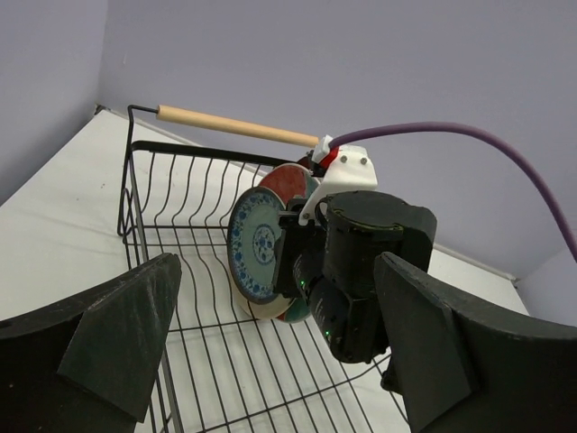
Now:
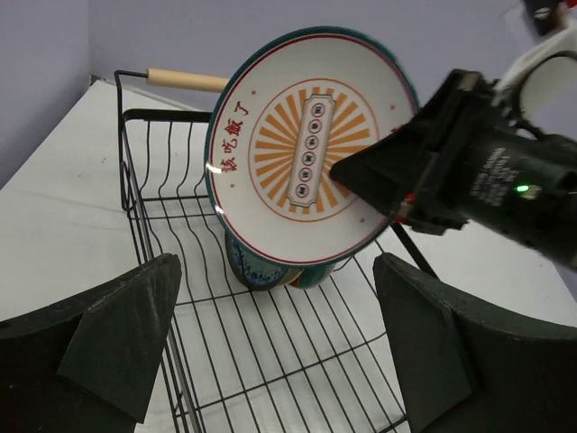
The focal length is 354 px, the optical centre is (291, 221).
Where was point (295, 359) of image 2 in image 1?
[278, 393]
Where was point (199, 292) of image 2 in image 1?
[188, 321]
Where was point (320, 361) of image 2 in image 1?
[302, 396]
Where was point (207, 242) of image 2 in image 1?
[198, 271]
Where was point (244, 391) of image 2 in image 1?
[226, 423]
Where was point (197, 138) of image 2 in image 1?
[198, 172]
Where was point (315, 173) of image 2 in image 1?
moved
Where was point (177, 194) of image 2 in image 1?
[172, 223]
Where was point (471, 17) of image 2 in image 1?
[454, 82]
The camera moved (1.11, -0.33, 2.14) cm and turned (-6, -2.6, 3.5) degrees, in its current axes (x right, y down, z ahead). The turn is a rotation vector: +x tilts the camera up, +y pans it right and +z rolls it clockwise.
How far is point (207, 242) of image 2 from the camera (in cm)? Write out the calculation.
In image 1: (198, 271)
Lens distortion: small
Corrected for the turn = (198, 271) rotated by (6, 2.6, -3.5) degrees = (218, 238)
Disparity in x = 218 - 207 = 11 px
Pixels from centre = 218 - 291 = -73 px
Depth = (focal length × move right - pixels from centre × move ahead) / disparity = (354 × 1.11 - (-73) × 2.14) / 11 = (392.94 - (-156.22)) / 11 = 549.16 / 11 = 49.9 cm
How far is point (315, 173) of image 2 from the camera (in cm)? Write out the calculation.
In image 1: it moved, so can't triangulate
Depth ≈ 29.7 cm
